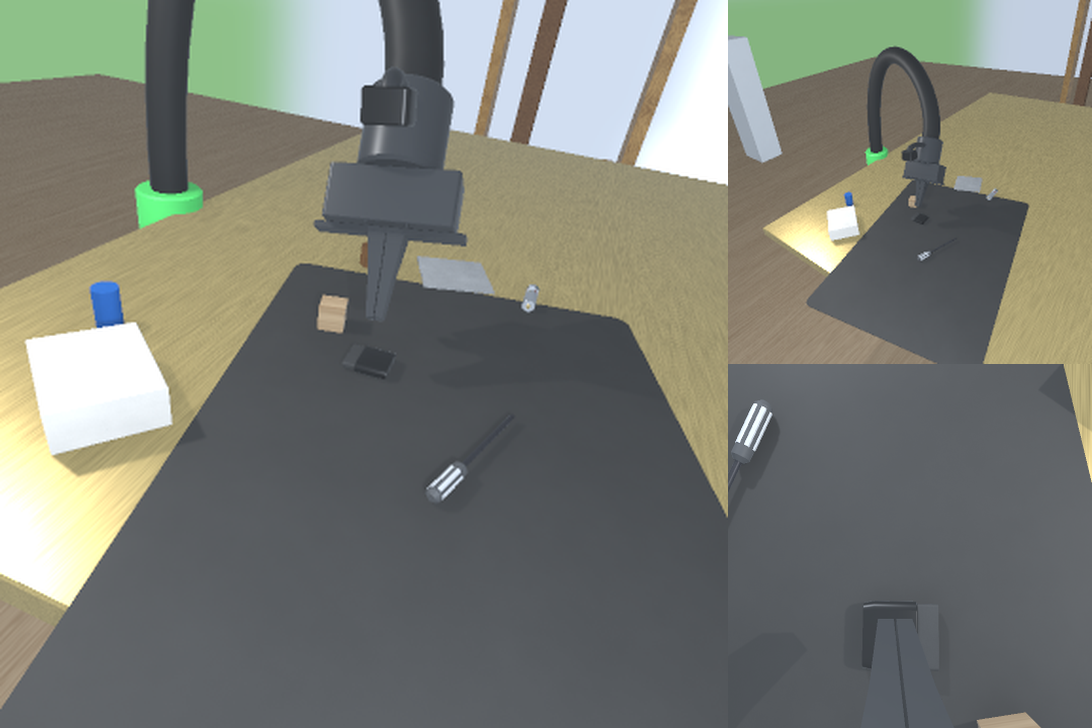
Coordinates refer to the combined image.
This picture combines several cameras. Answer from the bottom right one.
<question>Moving forward 90 millimeters along where it's aimed, does the hand stay short of the plug?
A. Yes B. No</question>
<answer>B</answer>
<question>The gripper needs to line up with the plug; what side-to-side move does that take, in mm?</question>
<answer>8 millimeters right</answer>
